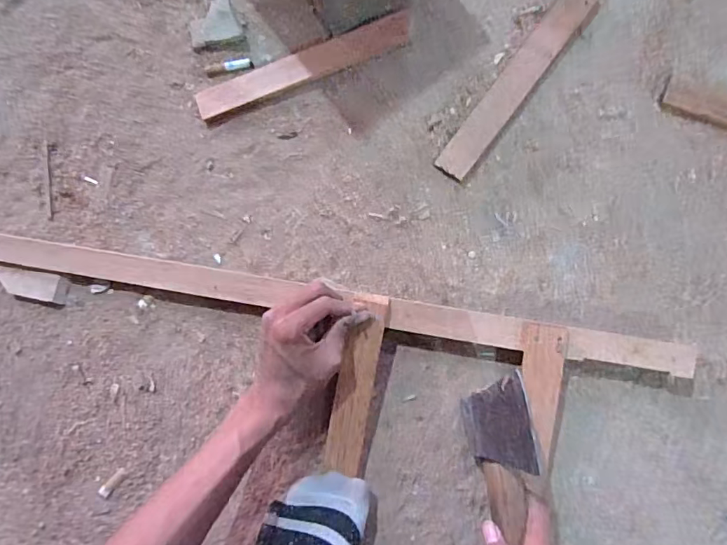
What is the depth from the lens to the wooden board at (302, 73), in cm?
55.9
